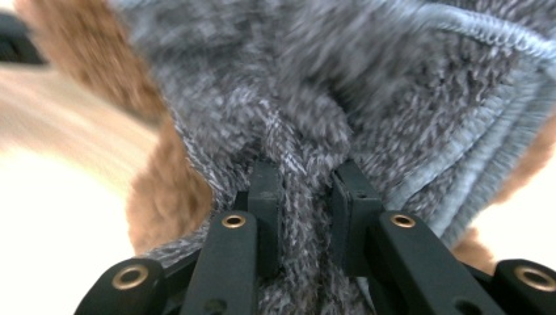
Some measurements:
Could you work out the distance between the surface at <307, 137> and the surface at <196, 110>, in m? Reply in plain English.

The surface at <307, 137> and the surface at <196, 110> are 0.036 m apart.

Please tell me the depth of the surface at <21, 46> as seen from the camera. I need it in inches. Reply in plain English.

The surface at <21, 46> appears at a camera distance of 6.0 in.

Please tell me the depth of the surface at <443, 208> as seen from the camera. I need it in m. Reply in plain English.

Measured from the camera, the surface at <443, 208> is 0.094 m away.

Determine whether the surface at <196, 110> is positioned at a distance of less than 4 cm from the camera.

no

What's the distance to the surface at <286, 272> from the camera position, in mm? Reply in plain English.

In this image, the depth of the surface at <286, 272> is roughly 85 mm.

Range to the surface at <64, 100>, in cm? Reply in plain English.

The estimated depth of the surface at <64, 100> from the camera is 20.2 cm.

